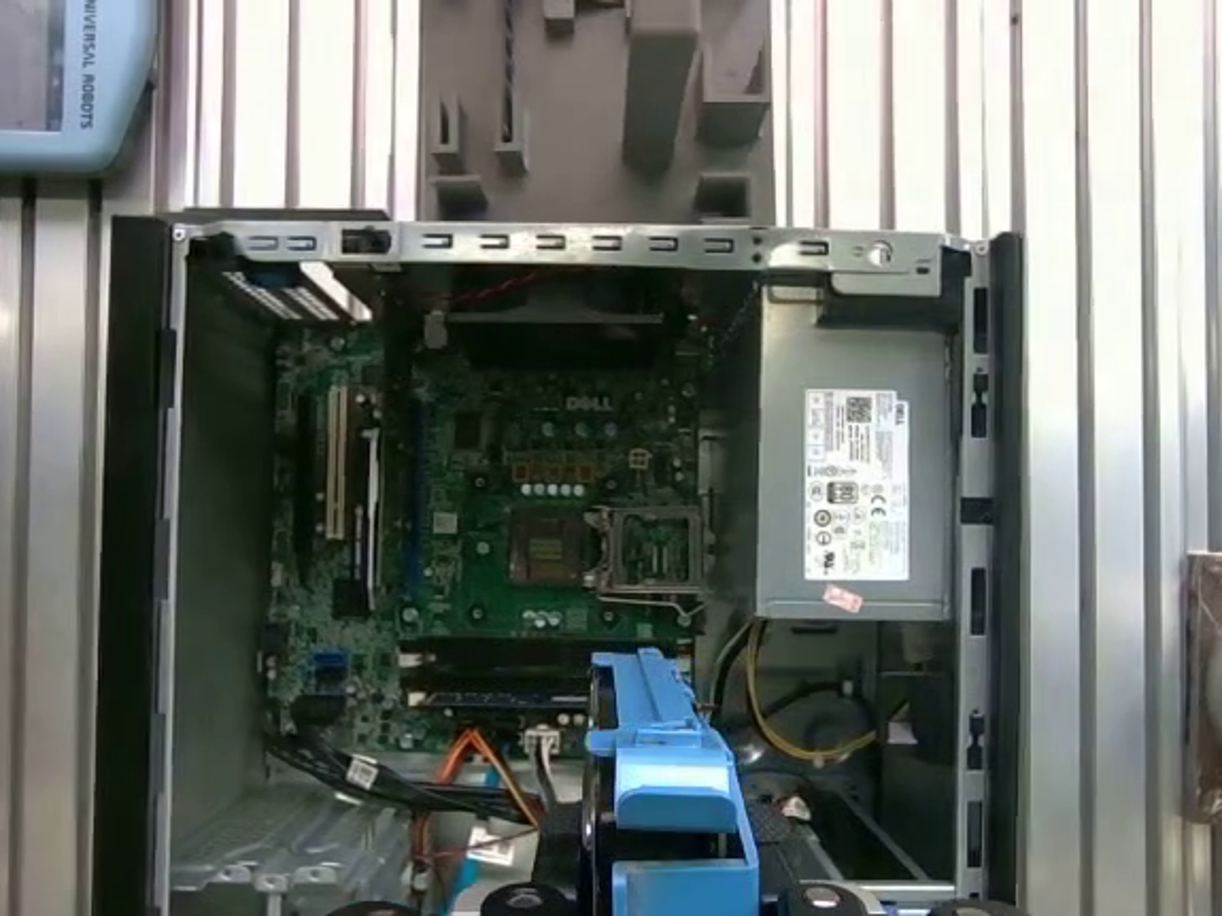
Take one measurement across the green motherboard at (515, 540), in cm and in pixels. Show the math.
Physical size: about 24.4 cm
Opposite edges: (273, 535), (704, 544)
Size in the image = sqrt((704 - 273)^2 + (544 - 535)^2) = 431 px
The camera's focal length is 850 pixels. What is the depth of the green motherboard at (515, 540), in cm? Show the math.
Depth = focal length * physical size / size in the image = 850 * 24.4 / 431 = 48.1 cm
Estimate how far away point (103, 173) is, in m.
0.488
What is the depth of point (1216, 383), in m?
0.507
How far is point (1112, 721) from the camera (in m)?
0.502
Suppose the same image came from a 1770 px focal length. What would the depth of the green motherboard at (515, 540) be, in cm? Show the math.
Depth = focal length * physical size / size in the image = 1770 * 24.4 / 431 = 100.2 cm
